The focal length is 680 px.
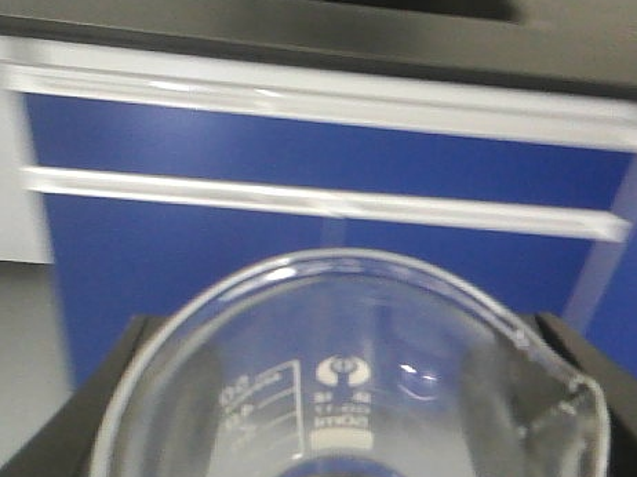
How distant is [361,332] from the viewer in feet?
0.387

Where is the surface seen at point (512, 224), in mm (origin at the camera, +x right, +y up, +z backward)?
(273, 20, -960)

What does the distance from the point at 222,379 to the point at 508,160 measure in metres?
0.814

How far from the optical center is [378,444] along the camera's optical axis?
0.401 ft

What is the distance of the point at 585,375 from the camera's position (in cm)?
9.8

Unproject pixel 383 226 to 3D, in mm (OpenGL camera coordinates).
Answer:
(92, 16, -961)

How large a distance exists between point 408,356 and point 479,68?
702mm

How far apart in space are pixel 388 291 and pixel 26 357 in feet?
5.286

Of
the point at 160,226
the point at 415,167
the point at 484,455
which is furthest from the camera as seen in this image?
the point at 160,226

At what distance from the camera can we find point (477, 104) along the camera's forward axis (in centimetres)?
80.7

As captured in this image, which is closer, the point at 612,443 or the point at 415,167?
the point at 612,443

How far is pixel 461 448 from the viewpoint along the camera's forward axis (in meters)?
0.118

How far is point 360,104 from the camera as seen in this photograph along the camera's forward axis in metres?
0.811

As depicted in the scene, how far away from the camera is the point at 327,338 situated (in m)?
0.118

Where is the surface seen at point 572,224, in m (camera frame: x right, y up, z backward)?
(0.358, 0.020, -0.959)

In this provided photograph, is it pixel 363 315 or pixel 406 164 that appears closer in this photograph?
pixel 363 315

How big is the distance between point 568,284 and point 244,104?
22.84 inches

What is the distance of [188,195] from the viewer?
0.919 metres

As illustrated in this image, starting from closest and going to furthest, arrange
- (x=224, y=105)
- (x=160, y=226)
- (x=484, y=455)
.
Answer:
(x=484, y=455)
(x=224, y=105)
(x=160, y=226)

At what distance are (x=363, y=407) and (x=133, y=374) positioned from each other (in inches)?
1.66

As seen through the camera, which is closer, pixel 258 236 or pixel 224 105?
pixel 224 105

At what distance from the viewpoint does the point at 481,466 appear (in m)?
0.112

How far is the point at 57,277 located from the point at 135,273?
0.424ft
